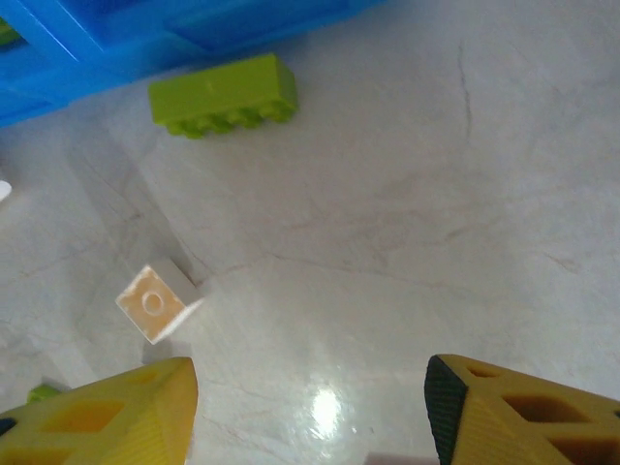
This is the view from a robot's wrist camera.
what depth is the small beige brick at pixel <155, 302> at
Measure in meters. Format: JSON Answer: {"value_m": 0.202}
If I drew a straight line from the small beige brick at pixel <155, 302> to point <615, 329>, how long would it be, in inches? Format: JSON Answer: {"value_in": 8.7}
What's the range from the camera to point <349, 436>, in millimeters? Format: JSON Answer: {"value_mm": 207}
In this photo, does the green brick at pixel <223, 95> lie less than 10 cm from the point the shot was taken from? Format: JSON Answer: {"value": false}
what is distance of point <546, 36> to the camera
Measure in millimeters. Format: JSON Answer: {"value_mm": 163}
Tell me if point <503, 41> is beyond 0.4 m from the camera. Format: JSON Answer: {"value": false}
